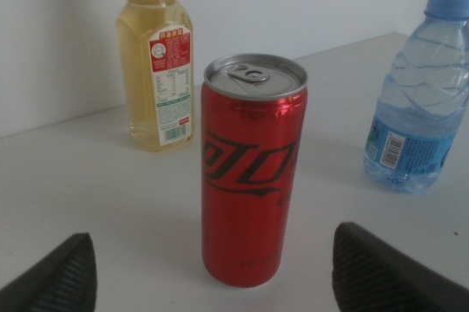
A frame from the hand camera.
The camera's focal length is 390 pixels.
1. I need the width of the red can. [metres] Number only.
0.052
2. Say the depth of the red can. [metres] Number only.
0.187
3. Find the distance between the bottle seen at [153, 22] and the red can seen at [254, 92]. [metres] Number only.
0.180
